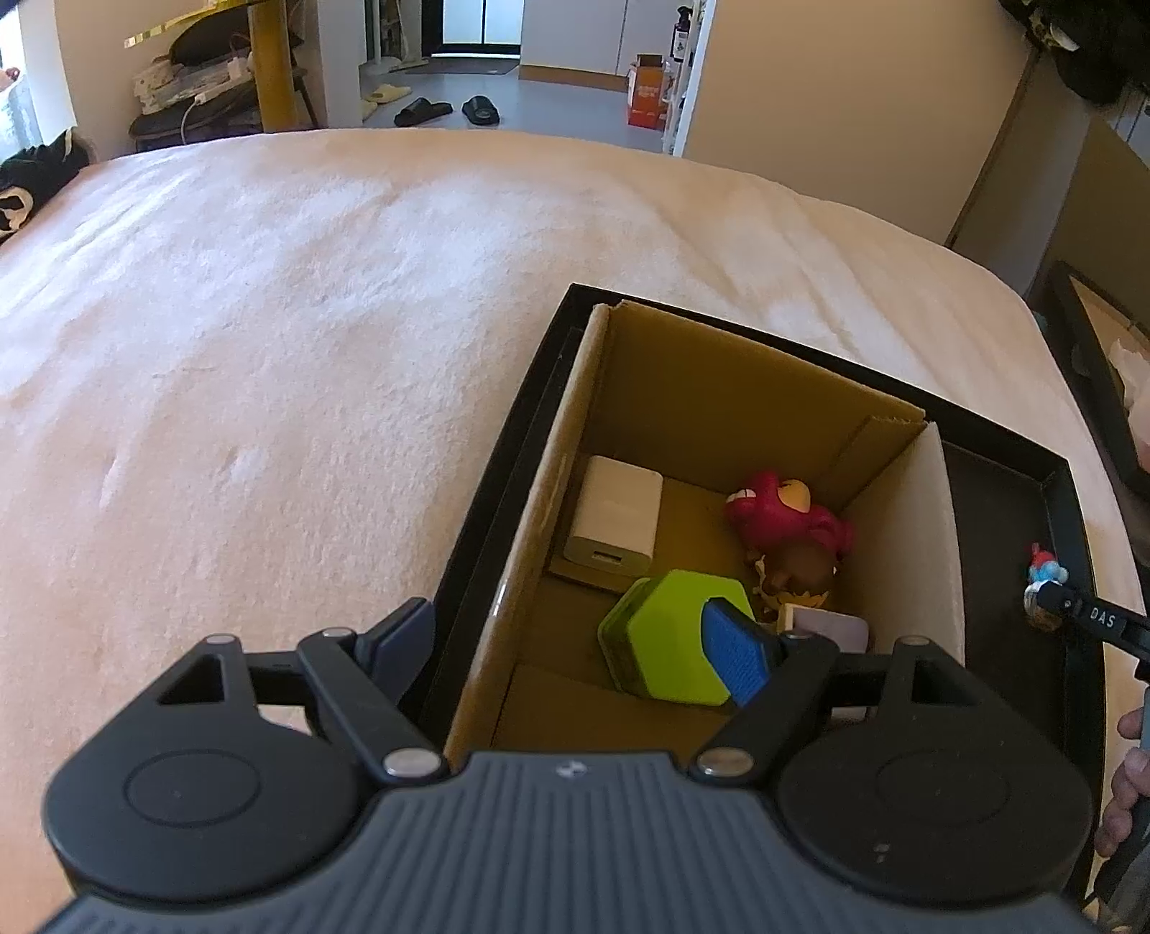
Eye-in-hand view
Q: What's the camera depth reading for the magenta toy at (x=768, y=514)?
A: 9 inches.
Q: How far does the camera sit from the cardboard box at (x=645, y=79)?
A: 64 inches.
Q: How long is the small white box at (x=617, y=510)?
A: 2 inches.
